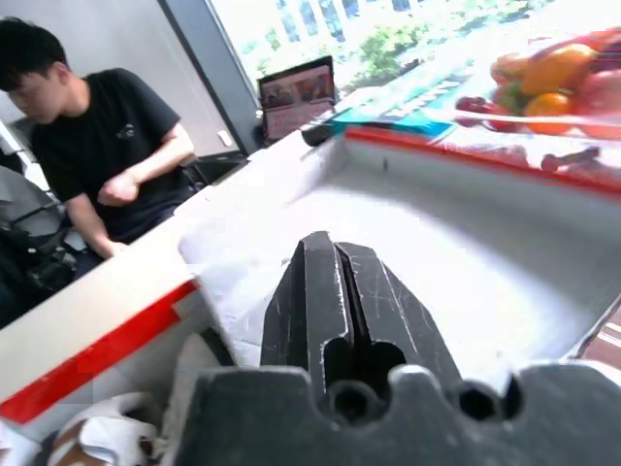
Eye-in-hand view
<question>Tell me the distance between the camera and the spot at (139, 451).</question>
<answer>21.7 centimeters</answer>
<question>How far does the camera sit from the spot at (89, 424)?</question>
<answer>21.0 centimeters</answer>
<question>What is the depth value of the seated person @ (96, 146)? Don't guess: give "null" if it isn't shown.</question>
<answer>103.1 centimeters</answer>
